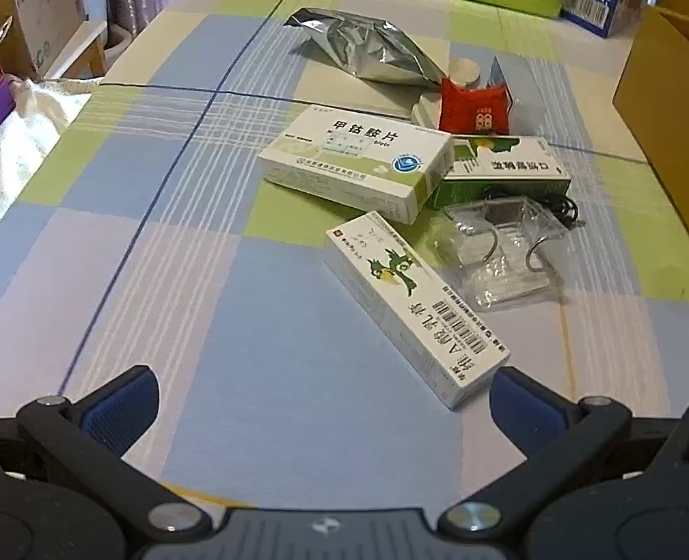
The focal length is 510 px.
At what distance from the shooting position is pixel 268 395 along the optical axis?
269 mm

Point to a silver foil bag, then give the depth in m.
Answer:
(370, 45), 0.441 m

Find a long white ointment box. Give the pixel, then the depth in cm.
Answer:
[414, 308], 28.0 cm

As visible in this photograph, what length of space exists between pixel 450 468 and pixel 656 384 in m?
0.157

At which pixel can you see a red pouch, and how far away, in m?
(474, 108), 0.374 m

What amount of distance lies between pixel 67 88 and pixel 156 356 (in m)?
0.895

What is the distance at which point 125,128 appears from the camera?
0.404 m

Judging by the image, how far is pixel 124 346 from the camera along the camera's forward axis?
0.911ft

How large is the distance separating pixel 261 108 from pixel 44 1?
0.990 meters

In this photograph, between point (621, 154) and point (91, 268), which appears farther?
point (621, 154)

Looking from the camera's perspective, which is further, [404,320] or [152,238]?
[152,238]

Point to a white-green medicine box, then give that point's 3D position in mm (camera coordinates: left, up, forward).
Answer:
(356,161), at (-8, 78, 333)

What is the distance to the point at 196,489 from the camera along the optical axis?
234 millimetres

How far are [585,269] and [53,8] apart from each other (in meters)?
1.323

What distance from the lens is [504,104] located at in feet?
1.254

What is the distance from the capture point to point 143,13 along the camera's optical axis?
1509 millimetres

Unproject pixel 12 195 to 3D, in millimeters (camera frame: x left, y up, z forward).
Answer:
(555, 133, 718)

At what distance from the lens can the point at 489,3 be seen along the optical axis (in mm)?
632

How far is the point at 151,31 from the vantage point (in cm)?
51.6

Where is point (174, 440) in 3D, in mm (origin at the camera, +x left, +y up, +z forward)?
(88, -84, 247)

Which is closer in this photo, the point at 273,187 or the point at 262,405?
the point at 262,405

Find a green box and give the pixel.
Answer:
(503, 168)

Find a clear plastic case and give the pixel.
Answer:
(506,257)
